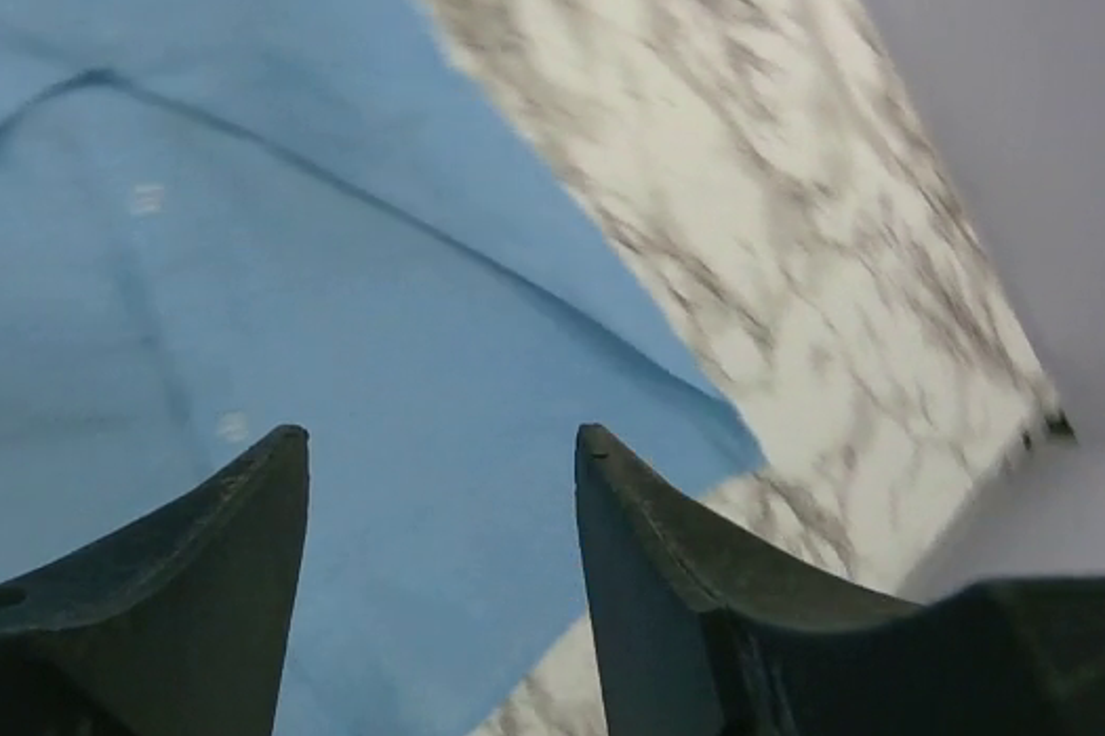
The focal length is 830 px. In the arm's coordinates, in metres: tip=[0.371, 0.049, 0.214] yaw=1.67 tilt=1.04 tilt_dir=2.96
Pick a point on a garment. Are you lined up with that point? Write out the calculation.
Garment: pixel (110, 249)
Where the gripper would land if lowered straight down: (242, 438)
Offset right in the picture ≈ -0.051 m
Offset up in the picture ≈ 0.070 m
Picture right, in the arm's axes = (cos(yaw), sin(yaw)) = (cos(1.67), sin(1.67)) = (-0.099, 0.995)
Picture up, in the arm's axes = (-sin(yaw), cos(yaw)) = (-0.995, -0.099)
Move = offset right × picture right + offset up × picture up = -0.051 × (-0.099, 0.995) + 0.070 × (-0.995, -0.099) = (-0.065, -0.058) m
Target = tip + move = (0.371, 0.049) + (-0.065, -0.058) = (0.306, -0.009) m
Distance to move = √((-0.065)² + (-0.058)²) = 0.087 m
Lined up (within 0.02 m)? 0.087 ≥ 0.02, so no
